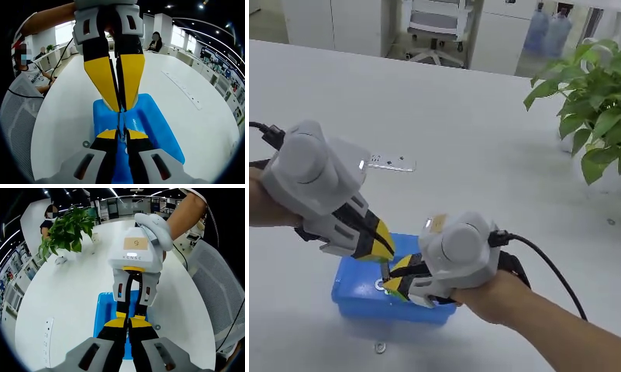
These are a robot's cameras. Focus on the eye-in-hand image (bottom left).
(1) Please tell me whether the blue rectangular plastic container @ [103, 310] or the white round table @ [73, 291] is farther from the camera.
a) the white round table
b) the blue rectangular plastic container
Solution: a) the white round table
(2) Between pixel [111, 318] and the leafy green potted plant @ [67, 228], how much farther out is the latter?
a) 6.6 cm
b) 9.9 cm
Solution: a) 6.6 cm
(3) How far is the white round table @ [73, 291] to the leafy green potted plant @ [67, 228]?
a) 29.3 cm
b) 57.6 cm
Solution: a) 29.3 cm
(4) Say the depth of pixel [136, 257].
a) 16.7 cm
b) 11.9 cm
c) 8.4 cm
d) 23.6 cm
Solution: c) 8.4 cm
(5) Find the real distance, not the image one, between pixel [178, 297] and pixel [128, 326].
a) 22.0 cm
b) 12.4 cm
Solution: a) 22.0 cm
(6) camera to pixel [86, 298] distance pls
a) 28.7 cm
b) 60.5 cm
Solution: a) 28.7 cm
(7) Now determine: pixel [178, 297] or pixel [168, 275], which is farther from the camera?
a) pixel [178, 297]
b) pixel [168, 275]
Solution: b) pixel [168, 275]
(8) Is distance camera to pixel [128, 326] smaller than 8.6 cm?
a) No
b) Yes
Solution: a) No
